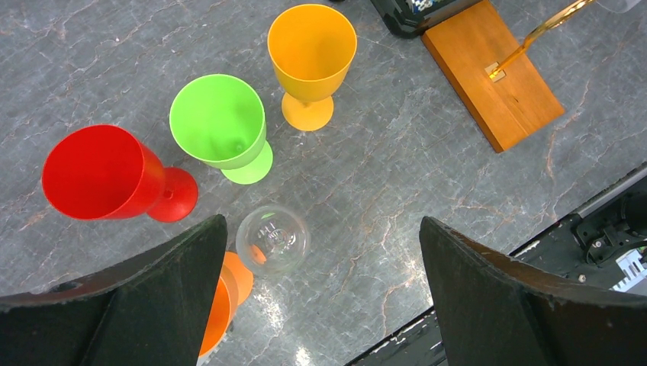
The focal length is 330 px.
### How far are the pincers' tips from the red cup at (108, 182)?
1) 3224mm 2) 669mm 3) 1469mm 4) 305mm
4

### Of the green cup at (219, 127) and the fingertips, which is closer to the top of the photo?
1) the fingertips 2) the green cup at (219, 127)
2

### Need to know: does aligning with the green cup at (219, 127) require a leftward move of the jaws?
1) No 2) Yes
2

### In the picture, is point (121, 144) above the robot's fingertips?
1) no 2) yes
2

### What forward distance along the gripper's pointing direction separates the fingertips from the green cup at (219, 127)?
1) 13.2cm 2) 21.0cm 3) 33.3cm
2

